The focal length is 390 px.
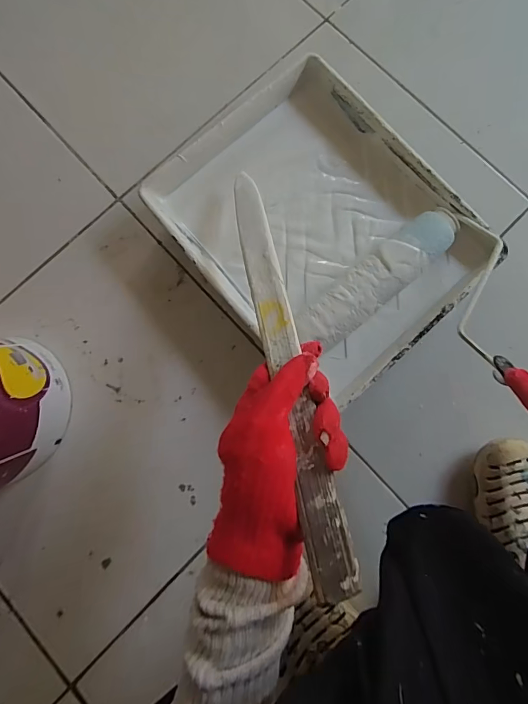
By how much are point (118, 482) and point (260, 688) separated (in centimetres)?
30.9

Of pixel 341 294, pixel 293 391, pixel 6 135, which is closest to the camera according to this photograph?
pixel 293 391

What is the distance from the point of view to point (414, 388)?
488 millimetres

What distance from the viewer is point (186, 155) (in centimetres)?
44.0

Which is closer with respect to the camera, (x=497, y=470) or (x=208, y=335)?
(x=497, y=470)

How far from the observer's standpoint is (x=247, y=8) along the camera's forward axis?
487 mm

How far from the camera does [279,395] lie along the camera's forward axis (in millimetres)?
283

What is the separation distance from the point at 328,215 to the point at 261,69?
26.6cm

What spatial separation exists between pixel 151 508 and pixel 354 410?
270 mm

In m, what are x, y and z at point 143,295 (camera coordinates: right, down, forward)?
(-0.151, -0.083, 0.525)

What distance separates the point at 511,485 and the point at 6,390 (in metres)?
0.535

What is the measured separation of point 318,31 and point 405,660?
0.670 metres

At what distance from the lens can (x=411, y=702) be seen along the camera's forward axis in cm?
23.3

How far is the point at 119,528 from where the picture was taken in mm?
552

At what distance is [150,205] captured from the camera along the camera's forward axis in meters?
0.452

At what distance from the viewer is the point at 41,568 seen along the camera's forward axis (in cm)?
55.8

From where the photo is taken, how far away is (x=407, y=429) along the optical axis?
1.615ft

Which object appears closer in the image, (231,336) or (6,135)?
(231,336)

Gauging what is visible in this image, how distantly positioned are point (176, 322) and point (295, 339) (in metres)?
0.245

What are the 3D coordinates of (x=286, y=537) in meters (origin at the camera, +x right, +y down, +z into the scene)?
(0.019, 0.110, 0.280)

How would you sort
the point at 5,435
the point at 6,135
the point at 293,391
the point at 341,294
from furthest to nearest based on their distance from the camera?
the point at 6,135 > the point at 5,435 > the point at 341,294 > the point at 293,391

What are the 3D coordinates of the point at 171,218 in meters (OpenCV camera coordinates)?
(-0.110, -0.171, 0.469)
